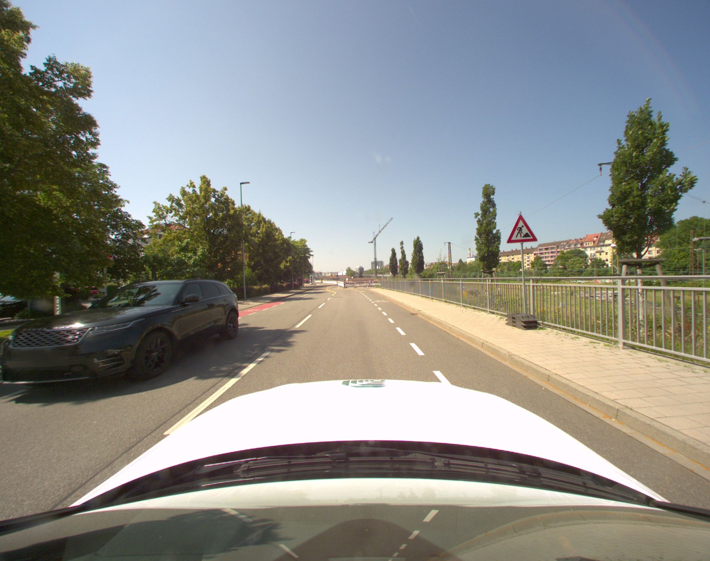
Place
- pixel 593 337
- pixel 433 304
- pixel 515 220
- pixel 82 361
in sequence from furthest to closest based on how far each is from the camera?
1. pixel 433 304
2. pixel 515 220
3. pixel 593 337
4. pixel 82 361

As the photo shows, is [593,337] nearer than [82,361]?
No

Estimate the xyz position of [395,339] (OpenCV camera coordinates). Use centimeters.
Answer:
(91, 152, 680)

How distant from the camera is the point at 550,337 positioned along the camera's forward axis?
572cm

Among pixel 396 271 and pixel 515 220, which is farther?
pixel 396 271

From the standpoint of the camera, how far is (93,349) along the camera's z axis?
13.4 feet

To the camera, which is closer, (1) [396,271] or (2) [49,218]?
(2) [49,218]

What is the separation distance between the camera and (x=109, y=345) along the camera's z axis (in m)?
4.16

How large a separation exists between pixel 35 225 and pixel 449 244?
6700 centimetres

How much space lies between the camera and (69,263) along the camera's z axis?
820 cm

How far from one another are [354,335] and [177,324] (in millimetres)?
4157

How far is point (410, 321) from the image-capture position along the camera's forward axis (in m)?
9.44

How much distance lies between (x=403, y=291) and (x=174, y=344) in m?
23.1

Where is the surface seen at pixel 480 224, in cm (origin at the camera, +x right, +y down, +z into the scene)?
(605, -271, 1335)

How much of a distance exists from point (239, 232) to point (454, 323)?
20564mm

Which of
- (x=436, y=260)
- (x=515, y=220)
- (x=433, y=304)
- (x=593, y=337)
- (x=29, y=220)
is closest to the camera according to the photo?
(x=593, y=337)

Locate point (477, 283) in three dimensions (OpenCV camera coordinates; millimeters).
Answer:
(4763, 199, 10782)

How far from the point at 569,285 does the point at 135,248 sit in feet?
75.0

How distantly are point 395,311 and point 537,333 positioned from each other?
7076 millimetres

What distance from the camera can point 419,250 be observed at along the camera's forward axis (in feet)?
89.2

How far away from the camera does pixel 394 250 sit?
1632 inches

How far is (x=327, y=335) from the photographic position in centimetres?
733

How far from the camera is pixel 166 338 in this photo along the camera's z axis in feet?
15.7
